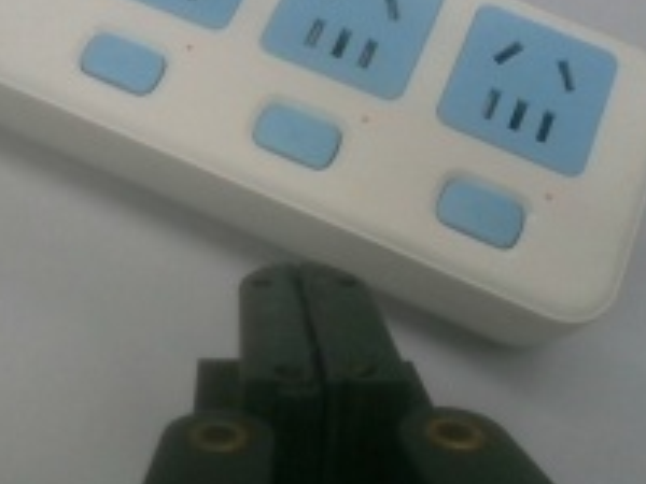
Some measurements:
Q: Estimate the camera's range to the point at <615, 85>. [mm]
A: 168 mm.
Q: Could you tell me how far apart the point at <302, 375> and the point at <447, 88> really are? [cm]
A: 10.0 cm.
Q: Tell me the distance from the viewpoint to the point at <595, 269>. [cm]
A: 15.3 cm.
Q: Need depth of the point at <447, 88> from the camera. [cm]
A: 16.1 cm.
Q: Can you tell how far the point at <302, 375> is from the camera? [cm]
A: 7.9 cm.
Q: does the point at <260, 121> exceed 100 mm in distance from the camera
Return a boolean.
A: True
